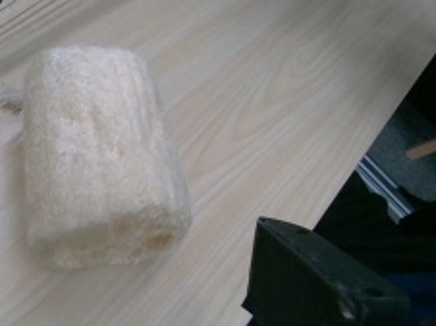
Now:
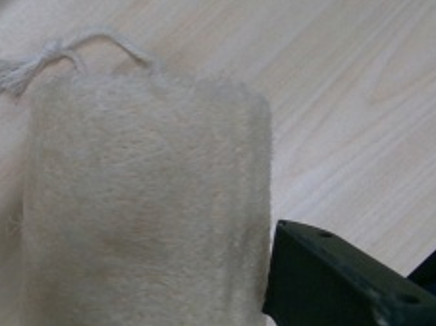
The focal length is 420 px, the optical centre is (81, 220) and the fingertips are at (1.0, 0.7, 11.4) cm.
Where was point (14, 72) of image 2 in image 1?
[16, 94]
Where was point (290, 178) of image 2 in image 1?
[195, 177]
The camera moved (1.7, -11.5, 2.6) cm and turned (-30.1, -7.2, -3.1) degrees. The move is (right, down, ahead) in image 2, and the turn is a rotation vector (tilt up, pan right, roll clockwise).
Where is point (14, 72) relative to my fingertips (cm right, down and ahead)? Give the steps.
Same point in image 1: (16, 94)
Lens distortion: small
Without the rotation = (16, 94) rotated by (30.1, 7.2, 3.1) degrees = (73, -227)
Parallax in y = -227 − 72 = -299 px
Pixels from centre = -227 − 220 = -447 px
Depth = (focal length × move down − pixels from centre × move ahead) / parallax = (420 × (-11.5) − (-447) × 2.6) / (-299) = (-4830 − (-1162.2)) / (-299) = -3667.8 / (-299) = 12.3 cm
Right of the camera = (x − centre x) × depth / focal length = (14 − 81) × 12.3 / 420 = -2.0 cm
Down from the camera = (y − centre y) × depth / focal length = (72 − 220) × 12.3 / 420 = -4.3 cm
From the fingertips = (right, down, depth) − fingertips = (-2.0, -4.3, 12.3) − (1.0, 0.7, 11.4) = (-3.0, -5.0, 0.9) cm
Between the fingers? no
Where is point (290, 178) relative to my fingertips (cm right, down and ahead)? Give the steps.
Same point in image 1: (195, 177)
Lens distortion: small
Without the rotation = (195, 177) rotated by (30.1, 7.2, 3.1) degrees = (299, -84)
Parallax in y = -84 − 178 = -262 px
Pixels from centre = -84 − 220 = -304 px
Depth = (focal length × move down − pixels from centre × move ahead) / parallax = (420 × (-11.5) − (-304) × 2.6) / (-262) = (-4830 − (-790.4)) / (-262) = -4039.6 / (-262) = 15.4 cm
Right of the camera = (x − centre x) × depth / focal length = (290 − 81) × 15.4 / 420 = 7.7 cm
Down from the camera = (y − centre y) × depth / focal length = (178 − 220) × 15.4 / 420 = -1.5 cm
From the fingertips = (right, down, depth) − fingertips = (7.7, -1.5, 15.4) − (1.0, 0.7, 11.4) = (6.7, -2.2, 4.0) cm
Between the fingers? no
